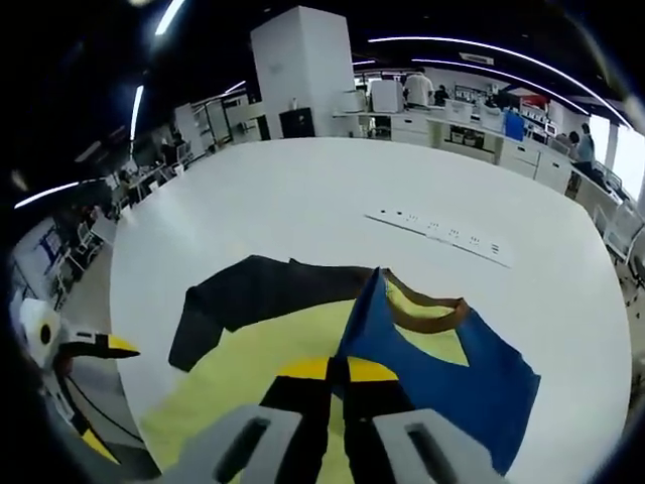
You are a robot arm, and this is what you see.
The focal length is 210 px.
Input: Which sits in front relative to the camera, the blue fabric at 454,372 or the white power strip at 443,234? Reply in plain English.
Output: Closer: the blue fabric
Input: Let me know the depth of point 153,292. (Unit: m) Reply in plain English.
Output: Around 0.323 metres.
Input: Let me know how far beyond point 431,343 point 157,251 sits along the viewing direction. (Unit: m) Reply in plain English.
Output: It's 0.230 metres deeper.
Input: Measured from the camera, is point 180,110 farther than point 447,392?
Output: yes
